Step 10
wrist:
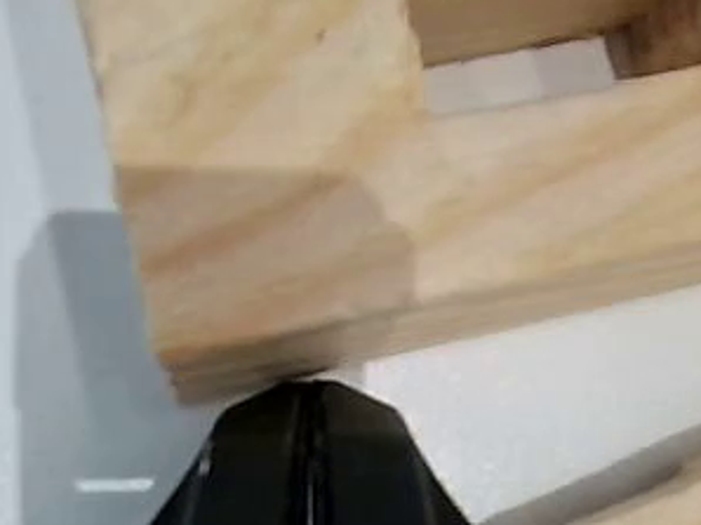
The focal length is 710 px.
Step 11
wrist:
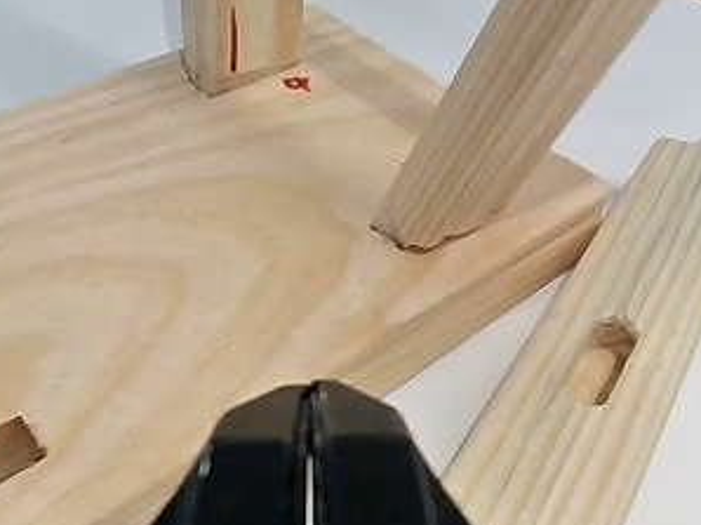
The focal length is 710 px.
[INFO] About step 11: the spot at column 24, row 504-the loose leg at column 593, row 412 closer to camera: The spot at column 24, row 504.
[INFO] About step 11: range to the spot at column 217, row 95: 9 inches.
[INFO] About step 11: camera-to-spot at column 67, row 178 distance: 8 inches.
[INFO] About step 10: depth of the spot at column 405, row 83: 3 inches.
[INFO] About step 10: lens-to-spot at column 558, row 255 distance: 3 inches.
